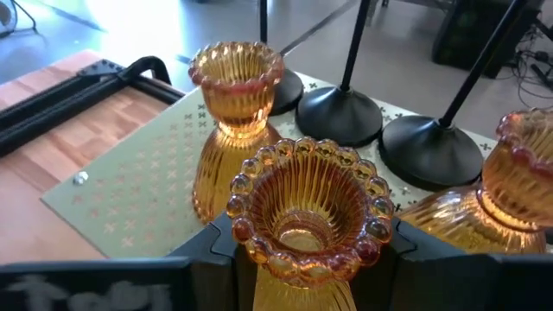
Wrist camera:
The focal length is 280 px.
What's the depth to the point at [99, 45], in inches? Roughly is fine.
95

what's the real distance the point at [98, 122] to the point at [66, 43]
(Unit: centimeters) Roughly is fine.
267

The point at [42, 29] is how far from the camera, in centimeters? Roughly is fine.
260

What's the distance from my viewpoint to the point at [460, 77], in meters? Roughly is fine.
2.07

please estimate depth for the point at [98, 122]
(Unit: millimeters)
429

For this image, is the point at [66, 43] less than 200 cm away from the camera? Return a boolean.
false

